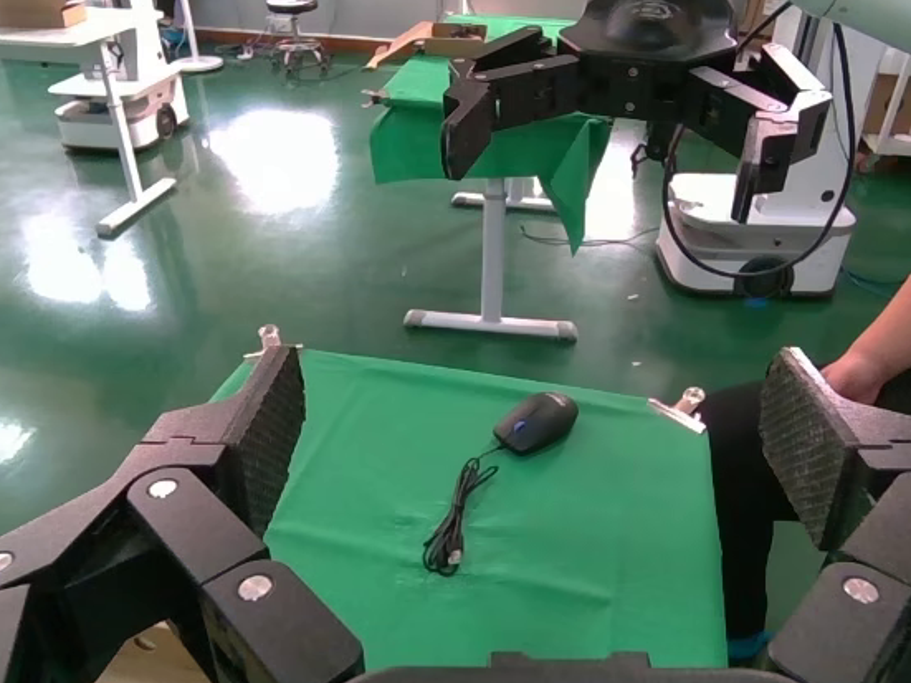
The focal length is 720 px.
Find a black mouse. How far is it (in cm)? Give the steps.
Position in the image: (538, 422)
Edge pixels: (518, 403), (556, 441)
Span in pixels = √((556 − 518)² + (441 − 403)²) = 54 px
Physical span ≈ 6.1 cm
Distance = focal length × physical span / span in pixels = 720 × 6.1 / 54 = 81.3 cm
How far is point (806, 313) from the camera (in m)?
2.553
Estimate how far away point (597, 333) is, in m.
2.404
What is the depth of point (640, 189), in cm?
347.8
